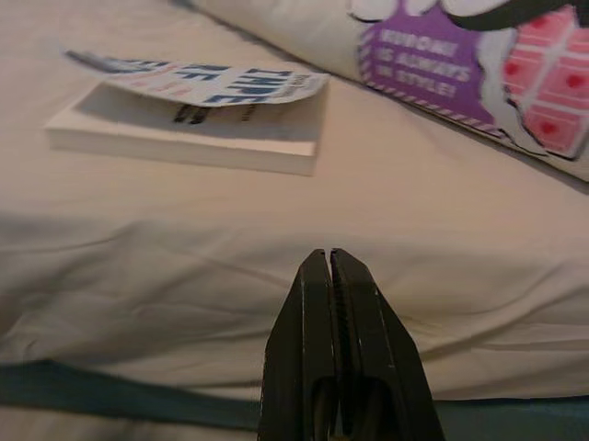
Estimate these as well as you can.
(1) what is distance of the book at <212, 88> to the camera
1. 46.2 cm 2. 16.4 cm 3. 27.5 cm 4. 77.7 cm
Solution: 3. 27.5 cm
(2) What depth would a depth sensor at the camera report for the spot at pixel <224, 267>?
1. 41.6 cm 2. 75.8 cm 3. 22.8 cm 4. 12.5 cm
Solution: 3. 22.8 cm
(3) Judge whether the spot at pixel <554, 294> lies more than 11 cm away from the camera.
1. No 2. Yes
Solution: 2. Yes
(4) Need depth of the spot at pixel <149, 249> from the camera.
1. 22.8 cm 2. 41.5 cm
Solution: 1. 22.8 cm
